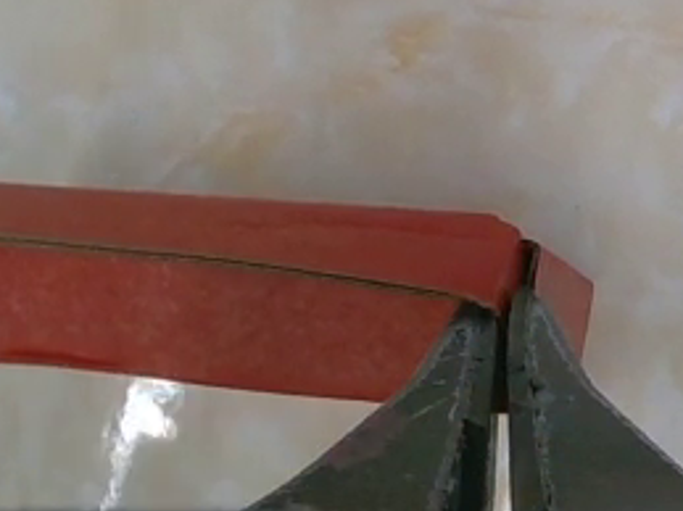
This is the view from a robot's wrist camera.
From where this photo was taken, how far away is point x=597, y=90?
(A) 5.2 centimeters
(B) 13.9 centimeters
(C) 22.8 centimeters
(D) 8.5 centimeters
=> C
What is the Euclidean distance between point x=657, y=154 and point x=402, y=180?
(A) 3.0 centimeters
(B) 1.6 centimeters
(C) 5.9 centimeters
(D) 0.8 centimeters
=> C
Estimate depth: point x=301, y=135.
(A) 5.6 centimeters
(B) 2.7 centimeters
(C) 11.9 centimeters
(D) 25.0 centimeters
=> D
